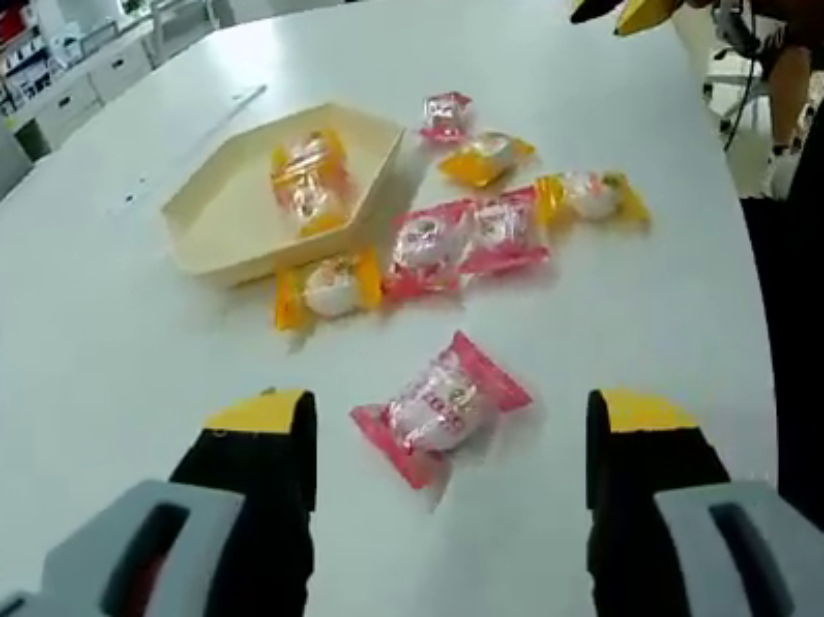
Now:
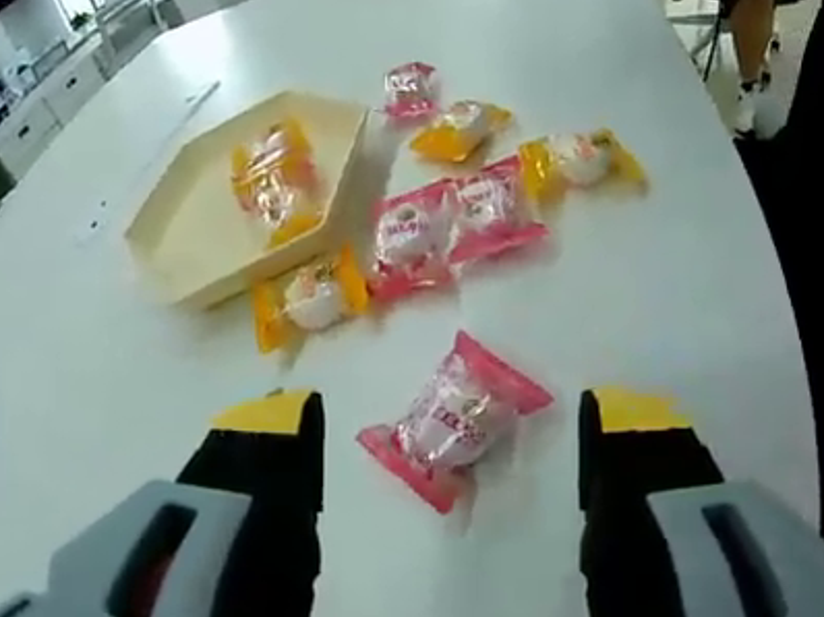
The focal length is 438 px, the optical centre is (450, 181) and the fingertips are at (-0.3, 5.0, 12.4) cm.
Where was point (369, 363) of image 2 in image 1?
[372, 352]
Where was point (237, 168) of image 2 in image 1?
[276, 166]
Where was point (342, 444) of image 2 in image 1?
[337, 421]
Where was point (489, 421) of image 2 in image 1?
[472, 411]
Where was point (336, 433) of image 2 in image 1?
[331, 414]
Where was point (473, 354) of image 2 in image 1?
[467, 352]
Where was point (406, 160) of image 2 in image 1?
[434, 179]
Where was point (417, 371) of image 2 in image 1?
[414, 361]
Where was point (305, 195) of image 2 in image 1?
[337, 197]
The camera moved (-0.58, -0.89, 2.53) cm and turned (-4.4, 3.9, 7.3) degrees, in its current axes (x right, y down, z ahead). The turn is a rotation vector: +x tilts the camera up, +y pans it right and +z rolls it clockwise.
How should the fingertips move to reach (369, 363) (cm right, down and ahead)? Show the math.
Match in image 1: (372, 352)
Lens distortion: small
With the camera's turn undone = (372, 352) rotated by (4.4, -3.9, -7.3) degrees = (364, 326)
Parallax in y = 326 - 363 = -37 px
Pixels from centre = 326 - 181 = 145 px
Depth = (focal length · move down - pixels from centre · move ahead) / parallax = (438 · (-0.89) - 145 · 2.53) / (-37) = (-389.82 - 366.85) / (-37) = -756.67 / (-37) = 20.5 cm
Right of the camera ≈ -4.1 cm
Down from the camera ≈ 9.2 cm
Offset = (right, down, depth) - fingertips = (-4.1, 9.2, 20.5) - (-0.3, 5.0, 12.4) = (-3.8, 4.2, 8.1) cm
Would closing now pinch that exact spot? no
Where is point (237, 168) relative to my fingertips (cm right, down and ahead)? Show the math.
Match in image 1: (276, 166)
Lens distortion: too large to triangulate
Depth ≈ 31.6 cm
Right of the camera ≈ -16.8 cm
Down from the camera ≈ -1.0 cm
Offset = (right, down, depth) - fingertips = (-16.8, -1.0, 31.6) - (-0.3, 5.0, 12.4) = (-16.5, -6.0, 19.2) cm
Would closing now pinch that exact spot? no
